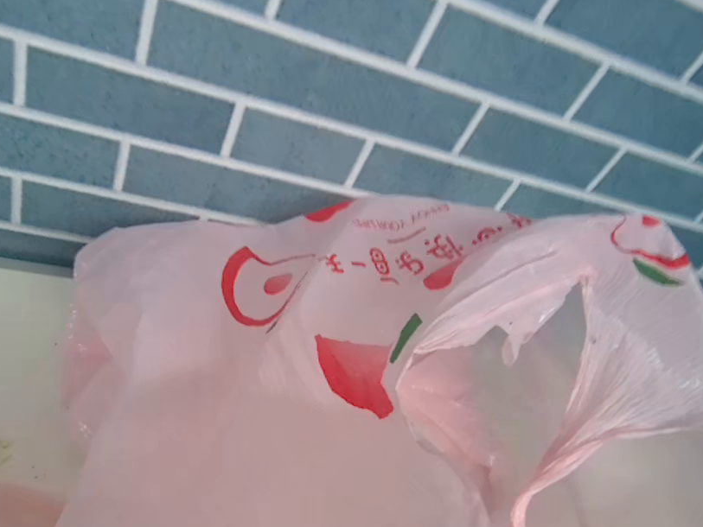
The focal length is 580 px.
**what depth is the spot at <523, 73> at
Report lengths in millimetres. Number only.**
440

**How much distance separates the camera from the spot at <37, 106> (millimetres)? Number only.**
349

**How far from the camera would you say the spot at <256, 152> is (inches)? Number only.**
16.4

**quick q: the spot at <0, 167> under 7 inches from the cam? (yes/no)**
No

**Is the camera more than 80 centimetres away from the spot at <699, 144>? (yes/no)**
No

